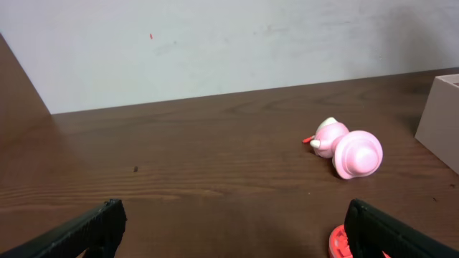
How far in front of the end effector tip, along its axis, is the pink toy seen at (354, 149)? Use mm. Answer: About 182 mm along the axis.
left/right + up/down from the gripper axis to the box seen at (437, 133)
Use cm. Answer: To center the box seen at (437, 133) on the tool axis, the gripper moves 28.9 cm to the right and 7.4 cm down.
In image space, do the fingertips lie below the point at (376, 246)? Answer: No.
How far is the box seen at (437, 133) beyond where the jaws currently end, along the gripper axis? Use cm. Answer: Approximately 21.6 cm.
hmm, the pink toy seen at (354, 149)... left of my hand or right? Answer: right
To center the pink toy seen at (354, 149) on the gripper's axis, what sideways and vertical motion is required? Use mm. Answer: Move the gripper 156 mm to the right and 79 mm down.
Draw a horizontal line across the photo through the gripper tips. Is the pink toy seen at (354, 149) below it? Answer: No.
